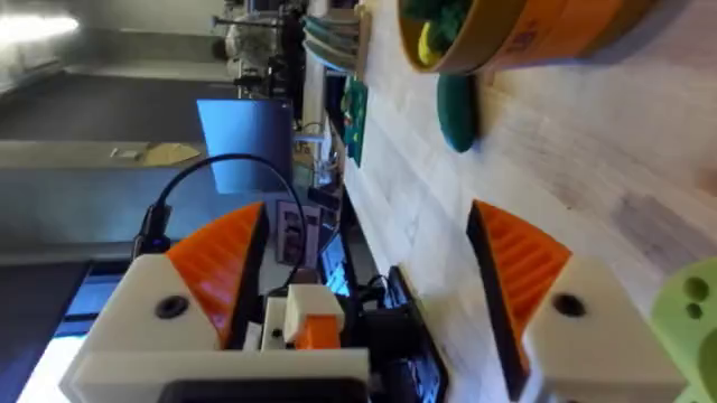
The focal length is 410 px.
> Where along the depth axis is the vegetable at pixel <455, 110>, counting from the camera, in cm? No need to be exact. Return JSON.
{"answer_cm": 36}
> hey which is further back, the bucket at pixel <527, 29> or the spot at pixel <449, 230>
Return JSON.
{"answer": "spot at pixel <449, 230>"}
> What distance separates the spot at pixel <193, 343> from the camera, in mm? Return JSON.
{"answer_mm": 122}
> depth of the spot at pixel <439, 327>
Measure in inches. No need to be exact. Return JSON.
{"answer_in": 18}
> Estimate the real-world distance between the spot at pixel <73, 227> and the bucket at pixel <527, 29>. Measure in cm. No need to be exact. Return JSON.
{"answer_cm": 425}
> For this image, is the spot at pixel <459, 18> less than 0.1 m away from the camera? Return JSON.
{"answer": false}
